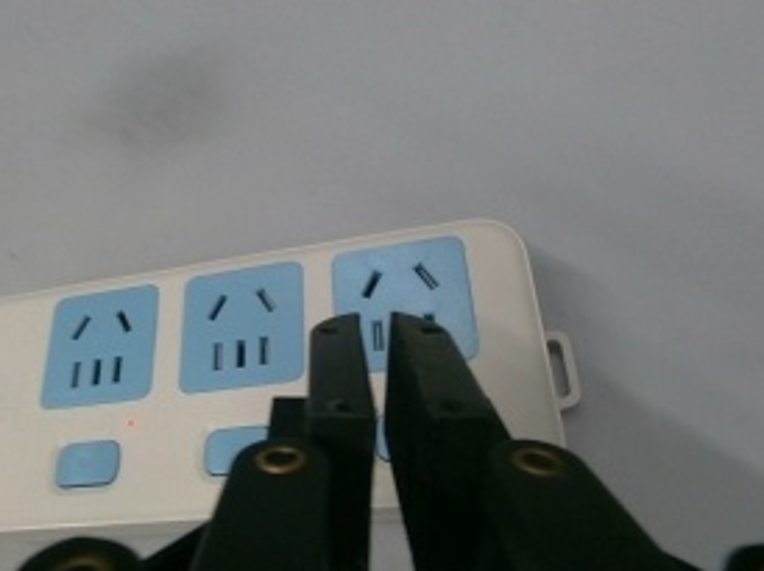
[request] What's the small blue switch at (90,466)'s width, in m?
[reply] Around 0.011 m across.
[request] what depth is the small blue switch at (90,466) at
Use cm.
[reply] Depth: 15.4 cm.
